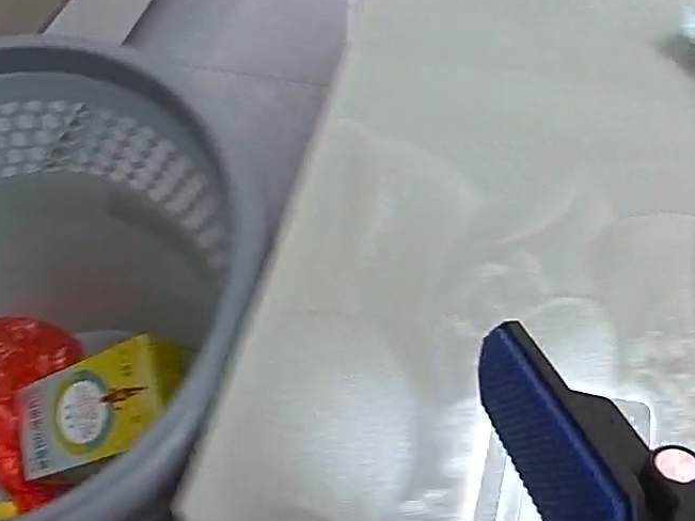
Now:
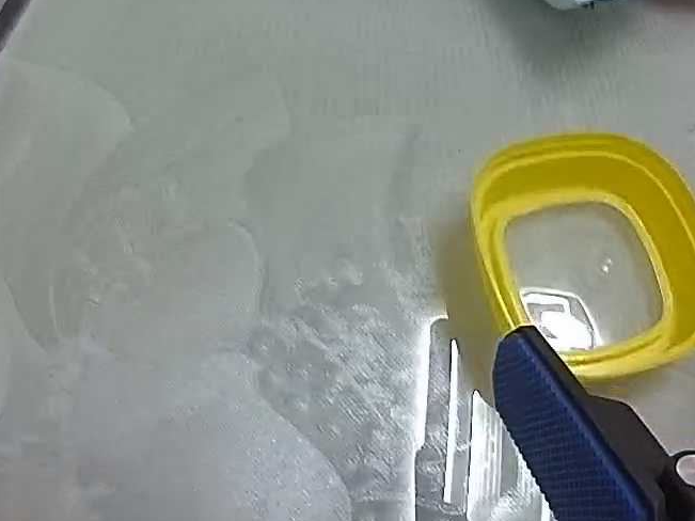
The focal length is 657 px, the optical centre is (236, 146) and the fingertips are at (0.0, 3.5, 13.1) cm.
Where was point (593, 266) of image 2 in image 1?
out of view
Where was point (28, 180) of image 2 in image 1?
[397, 246]
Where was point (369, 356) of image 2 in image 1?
[694, 415]
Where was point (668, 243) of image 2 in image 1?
out of view
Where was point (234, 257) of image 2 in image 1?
[591, 330]
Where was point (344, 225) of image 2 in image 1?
[664, 306]
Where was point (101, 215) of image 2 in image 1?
[473, 285]
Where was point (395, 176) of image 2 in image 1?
[693, 267]
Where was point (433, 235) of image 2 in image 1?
out of view
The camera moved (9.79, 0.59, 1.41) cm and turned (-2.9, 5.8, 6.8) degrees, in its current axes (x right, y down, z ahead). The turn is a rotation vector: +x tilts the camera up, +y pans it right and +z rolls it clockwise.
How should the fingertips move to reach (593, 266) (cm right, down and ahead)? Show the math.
Same point in image 1: out of view, so can't triangulate
Estimated depth ≈ 16.3 cm
Right of the camera ≈ 10.1 cm
Down from the camera ≈ 3.4 cm
Offset = (right, down, depth) − fingertips = (10.1, 3.4, 16.3) − (0.0, 3.5, 13.1) = (10.1, -0.1, 3.2) cm
Is that point where the fingertips would close? no
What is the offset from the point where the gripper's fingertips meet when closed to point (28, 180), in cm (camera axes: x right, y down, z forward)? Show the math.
Same point in image 1: (397, 246)
Lens distortion: small
With the camera's turn undone = (397, 246) rotated by (2.9, -5.8, -6.8) degrees = (336, 195)
Shift in x = 336 − 28 = 308 px
Pixels from centre = 336 − 236 = 100 px
Depth = (focal length × move right − pixels from centre × move ahead) ÷ shift = (657 × 9.79 − 100 × 1.41) ÷ 308 = (6432.03 − 141) ÷ 308 = 6291.03 ÷ 308 = 20.4 cm
Right of the camera ≈ -6.7 cm
Down from the camera ≈ 1.1 cm
Offset = (right, down, depth) − fingertips = (-6.7, 1.1, 20.4) − (0.0, 3.5, 13.1) = (-6.7, -2.4, 7.3) cm
Is that point where the fingertips would close? no
